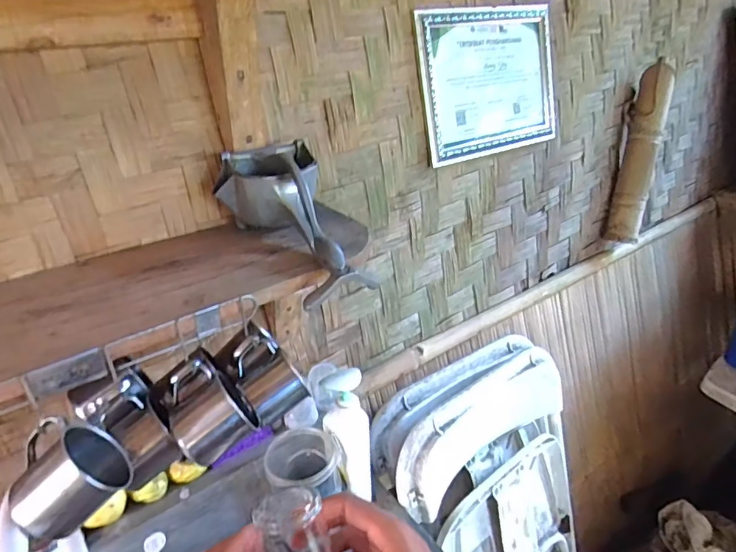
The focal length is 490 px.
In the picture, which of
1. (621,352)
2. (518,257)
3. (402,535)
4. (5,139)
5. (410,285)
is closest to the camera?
(402,535)

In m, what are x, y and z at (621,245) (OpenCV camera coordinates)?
(0.655, -0.079, 1.270)

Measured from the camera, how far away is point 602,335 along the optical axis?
1.29 metres

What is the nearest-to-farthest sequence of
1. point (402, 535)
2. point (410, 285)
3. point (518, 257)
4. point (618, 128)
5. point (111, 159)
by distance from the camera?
point (402, 535)
point (111, 159)
point (410, 285)
point (518, 257)
point (618, 128)

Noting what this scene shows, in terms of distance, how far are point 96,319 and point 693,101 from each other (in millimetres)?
1636

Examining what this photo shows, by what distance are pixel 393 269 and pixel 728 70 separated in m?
1.31

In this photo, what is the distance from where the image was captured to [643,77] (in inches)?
47.36

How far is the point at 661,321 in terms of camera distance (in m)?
1.43

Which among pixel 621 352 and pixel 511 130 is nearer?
pixel 511 130

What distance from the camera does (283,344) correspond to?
2.522ft

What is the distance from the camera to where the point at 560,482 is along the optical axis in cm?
103.9

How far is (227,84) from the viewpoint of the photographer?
0.59 m

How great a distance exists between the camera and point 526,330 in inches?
44.74

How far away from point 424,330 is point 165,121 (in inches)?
23.13

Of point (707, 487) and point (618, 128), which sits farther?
point (707, 487)

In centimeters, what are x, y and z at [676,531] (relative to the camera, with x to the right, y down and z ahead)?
(82.0, 68.1, 131.9)

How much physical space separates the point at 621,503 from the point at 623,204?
0.84 m

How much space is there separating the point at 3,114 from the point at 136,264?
20.7cm

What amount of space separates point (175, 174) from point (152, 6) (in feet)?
0.64

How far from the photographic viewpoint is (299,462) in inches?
28.63

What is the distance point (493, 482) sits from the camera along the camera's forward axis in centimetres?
86.1

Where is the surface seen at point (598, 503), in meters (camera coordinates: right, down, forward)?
(0.599, 0.592, 1.284)

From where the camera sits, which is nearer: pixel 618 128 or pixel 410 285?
pixel 410 285
